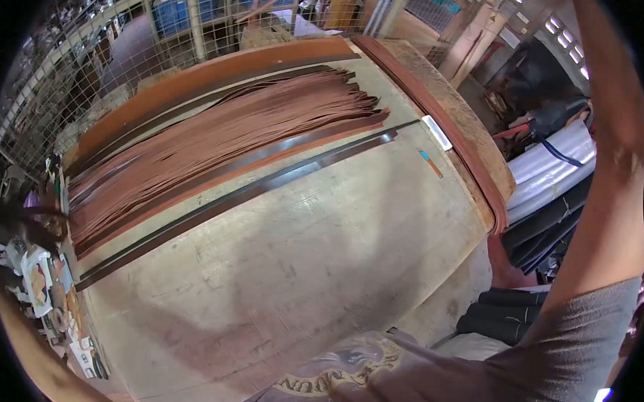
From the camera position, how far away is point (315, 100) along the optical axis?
74.4 cm

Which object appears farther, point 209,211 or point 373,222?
point 373,222

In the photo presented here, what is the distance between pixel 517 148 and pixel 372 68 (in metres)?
2.016

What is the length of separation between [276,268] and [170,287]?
30.8 centimetres

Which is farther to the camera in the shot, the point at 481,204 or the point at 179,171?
the point at 481,204

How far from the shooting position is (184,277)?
0.482 metres

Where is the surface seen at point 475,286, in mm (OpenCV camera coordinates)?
(1362, 749, 1521)

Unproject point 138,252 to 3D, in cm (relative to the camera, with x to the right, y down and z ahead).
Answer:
(-53.6, 14.8, 47.1)

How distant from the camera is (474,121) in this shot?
1.021 meters

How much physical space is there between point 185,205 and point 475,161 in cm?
122.6

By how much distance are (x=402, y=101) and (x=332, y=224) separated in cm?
66.4

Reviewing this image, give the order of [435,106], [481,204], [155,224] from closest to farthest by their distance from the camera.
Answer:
1. [155,224]
2. [481,204]
3. [435,106]

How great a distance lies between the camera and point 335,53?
0.947 metres

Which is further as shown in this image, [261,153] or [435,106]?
[435,106]

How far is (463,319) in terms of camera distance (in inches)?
59.09

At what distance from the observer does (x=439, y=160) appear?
2.654 feet

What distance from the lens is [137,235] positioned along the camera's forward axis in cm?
48.6

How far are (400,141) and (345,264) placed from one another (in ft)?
1.664

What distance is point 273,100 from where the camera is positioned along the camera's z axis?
0.687m

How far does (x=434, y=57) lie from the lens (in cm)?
169.0

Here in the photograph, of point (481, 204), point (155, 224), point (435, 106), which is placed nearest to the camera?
point (155, 224)

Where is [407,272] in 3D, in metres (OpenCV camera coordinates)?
(0.258, 0.216, 0.616)

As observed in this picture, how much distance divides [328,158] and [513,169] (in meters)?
2.036
